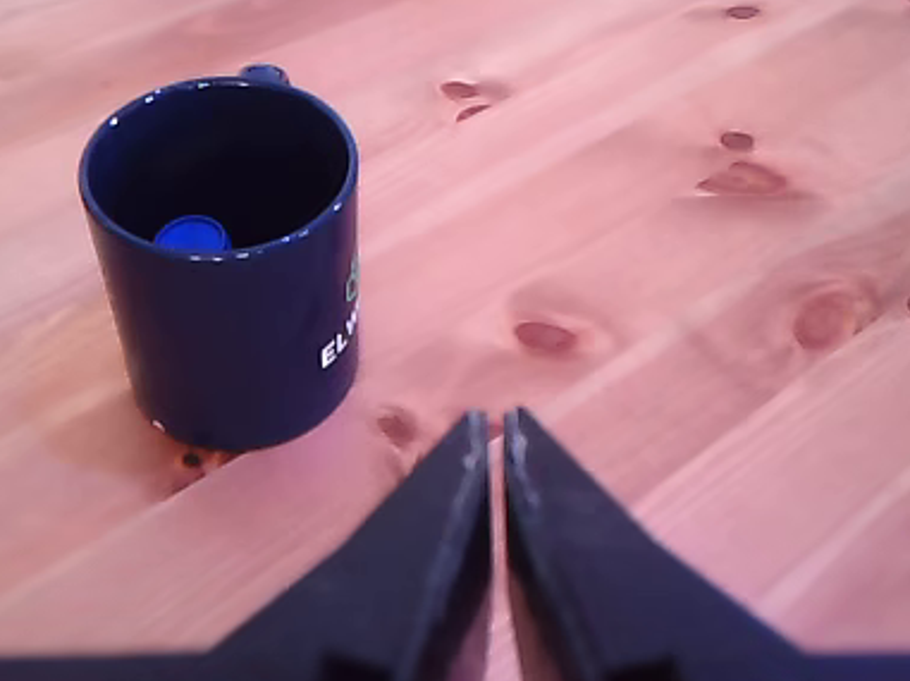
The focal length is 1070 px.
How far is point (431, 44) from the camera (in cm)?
51.7
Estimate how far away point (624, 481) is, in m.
0.352
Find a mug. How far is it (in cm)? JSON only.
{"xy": [220, 178], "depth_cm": 36.9}
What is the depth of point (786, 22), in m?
0.532
